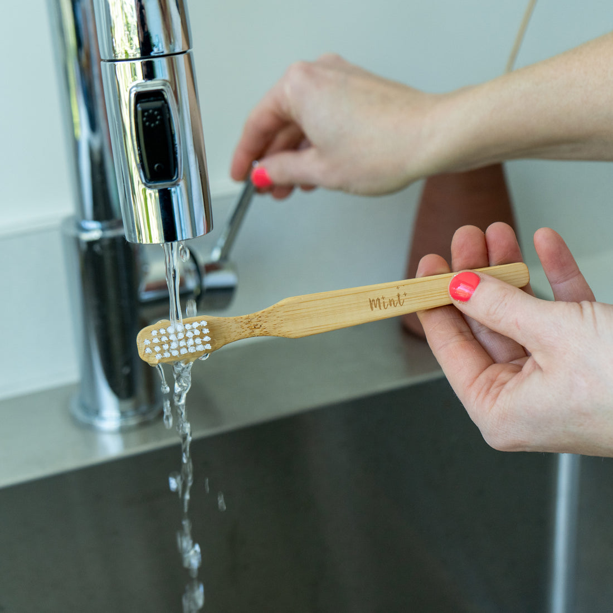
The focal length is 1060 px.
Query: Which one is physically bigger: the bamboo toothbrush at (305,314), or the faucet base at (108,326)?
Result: the bamboo toothbrush
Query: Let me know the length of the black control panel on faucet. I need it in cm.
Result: 4.1 centimetres
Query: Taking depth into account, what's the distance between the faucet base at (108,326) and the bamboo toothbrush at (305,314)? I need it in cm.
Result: 18.6 centimetres
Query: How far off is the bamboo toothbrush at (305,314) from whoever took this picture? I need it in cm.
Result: 51.0 centimetres
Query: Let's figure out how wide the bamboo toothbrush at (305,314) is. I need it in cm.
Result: 1.8 centimetres
